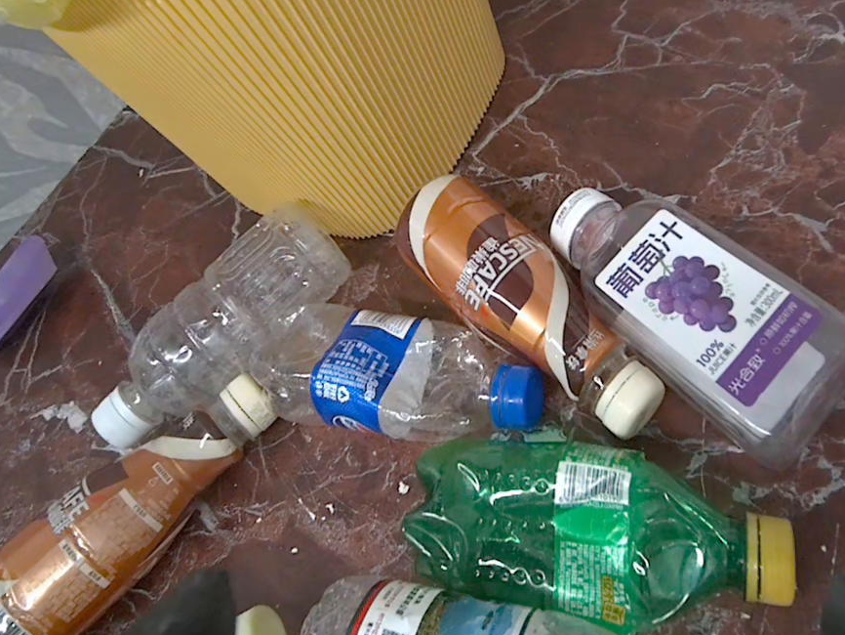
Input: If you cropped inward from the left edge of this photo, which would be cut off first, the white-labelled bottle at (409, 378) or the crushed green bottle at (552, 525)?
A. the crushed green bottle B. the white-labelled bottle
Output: B
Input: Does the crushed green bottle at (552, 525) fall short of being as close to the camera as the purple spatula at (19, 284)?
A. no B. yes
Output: A
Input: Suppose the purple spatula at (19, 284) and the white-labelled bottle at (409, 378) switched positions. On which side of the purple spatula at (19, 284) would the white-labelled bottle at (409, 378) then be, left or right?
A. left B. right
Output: A
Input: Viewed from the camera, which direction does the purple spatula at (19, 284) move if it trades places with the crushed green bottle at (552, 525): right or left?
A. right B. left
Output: A
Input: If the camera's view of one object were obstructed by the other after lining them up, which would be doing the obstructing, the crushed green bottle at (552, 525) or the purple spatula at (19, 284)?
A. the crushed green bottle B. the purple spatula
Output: A
